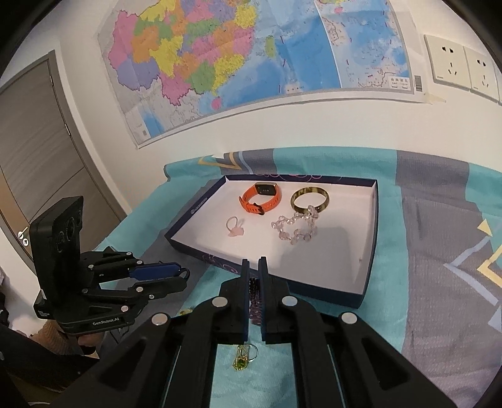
> In standard image pixel coordinates, would the check x(the orange watch) > x(the map) pass?
Yes
> Poking the orange watch so it drifts toward the map: left or right side, as the camera sees it?
Right
> Turn the image a quarter turn anticlockwise: which of the orange watch or the map is then nearer the left-hand edge?
The map
> Scanning the photo bottom row first and moving up, which gets encountered earlier, the map or the orange watch?
The orange watch
